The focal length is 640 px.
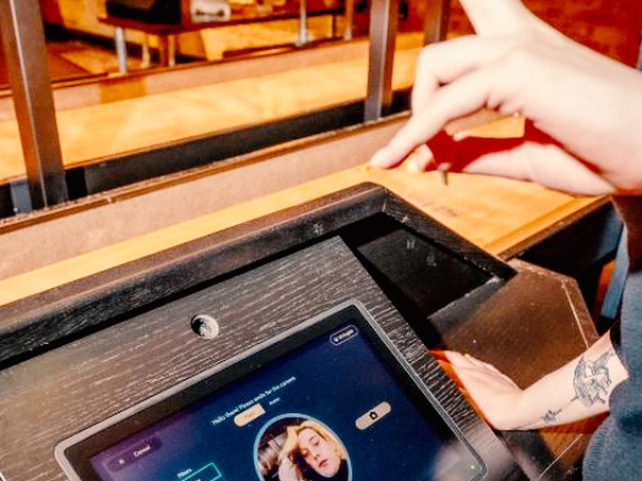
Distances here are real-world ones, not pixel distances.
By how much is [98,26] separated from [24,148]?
8.31 m

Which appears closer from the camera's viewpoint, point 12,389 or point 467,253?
point 12,389

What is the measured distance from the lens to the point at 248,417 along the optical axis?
73cm

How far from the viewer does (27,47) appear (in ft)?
4.22

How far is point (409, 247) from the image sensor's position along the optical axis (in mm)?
1319

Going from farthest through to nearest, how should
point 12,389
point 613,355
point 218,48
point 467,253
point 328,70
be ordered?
point 218,48 > point 328,70 > point 467,253 > point 613,355 > point 12,389

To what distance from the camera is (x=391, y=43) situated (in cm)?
206

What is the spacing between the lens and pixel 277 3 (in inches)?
306

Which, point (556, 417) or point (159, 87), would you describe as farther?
point (159, 87)

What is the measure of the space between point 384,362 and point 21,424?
431mm

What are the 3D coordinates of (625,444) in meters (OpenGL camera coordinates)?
(0.34, -0.23, -0.69)

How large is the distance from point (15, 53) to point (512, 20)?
1090 millimetres

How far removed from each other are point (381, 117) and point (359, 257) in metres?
0.97

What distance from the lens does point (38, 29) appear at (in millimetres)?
1290

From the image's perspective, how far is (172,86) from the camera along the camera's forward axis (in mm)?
2609

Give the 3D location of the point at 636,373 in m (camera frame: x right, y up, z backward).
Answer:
(0.33, -0.14, -0.65)

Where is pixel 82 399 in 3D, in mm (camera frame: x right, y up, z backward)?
(-248, -167, -678)

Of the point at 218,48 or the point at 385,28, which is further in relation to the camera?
the point at 218,48

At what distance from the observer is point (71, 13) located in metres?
9.19

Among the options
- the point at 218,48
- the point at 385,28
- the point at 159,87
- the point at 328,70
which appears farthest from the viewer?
the point at 218,48

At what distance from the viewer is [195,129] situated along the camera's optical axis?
206 centimetres

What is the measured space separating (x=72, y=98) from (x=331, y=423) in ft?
6.31

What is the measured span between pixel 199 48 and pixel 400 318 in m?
7.77
